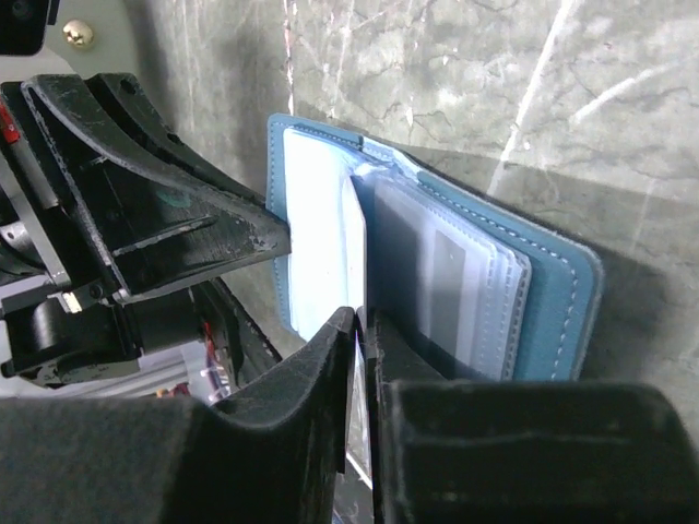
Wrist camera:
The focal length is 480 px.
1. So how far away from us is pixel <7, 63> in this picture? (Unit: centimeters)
22.0
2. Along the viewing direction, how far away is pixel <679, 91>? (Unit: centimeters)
7.2
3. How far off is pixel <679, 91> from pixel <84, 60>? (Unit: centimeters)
43.5
